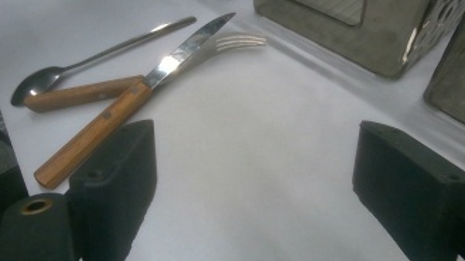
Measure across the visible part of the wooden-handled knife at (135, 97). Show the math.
True span ≈ 19.8 cm
Edge pixels: (40, 184), (227, 14)
Span in the image = sqrt((227 - 40)^2 + (184 - 14)^2) = 253 px
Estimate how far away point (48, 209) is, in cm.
6.3
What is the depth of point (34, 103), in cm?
24.5
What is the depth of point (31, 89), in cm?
26.7
